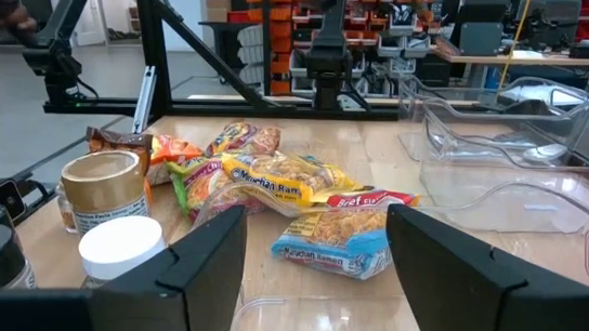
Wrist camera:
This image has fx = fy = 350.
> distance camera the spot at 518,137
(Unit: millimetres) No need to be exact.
545 mm
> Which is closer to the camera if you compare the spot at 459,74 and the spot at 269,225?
the spot at 269,225
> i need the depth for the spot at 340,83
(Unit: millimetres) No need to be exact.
736 mm
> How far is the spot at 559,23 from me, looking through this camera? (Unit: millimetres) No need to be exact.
2937 mm
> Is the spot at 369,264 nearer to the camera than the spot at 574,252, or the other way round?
the spot at 369,264
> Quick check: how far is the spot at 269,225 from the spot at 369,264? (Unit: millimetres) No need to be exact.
138 mm
